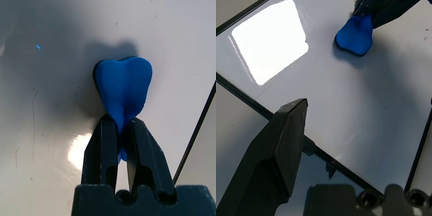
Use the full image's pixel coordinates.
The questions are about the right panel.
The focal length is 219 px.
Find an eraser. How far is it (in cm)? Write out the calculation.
Pixel: (354, 38)
Edges: (353, 16), (353, 54)
Size in the image = 54 - 16 = 38 px
True size: about 4.0 cm
Depth = focal length * true size / size in the image = 219 * 4.0 / 38 = 23.1 cm
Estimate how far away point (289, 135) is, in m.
0.095
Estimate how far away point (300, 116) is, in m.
0.112
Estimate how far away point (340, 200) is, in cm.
5.9
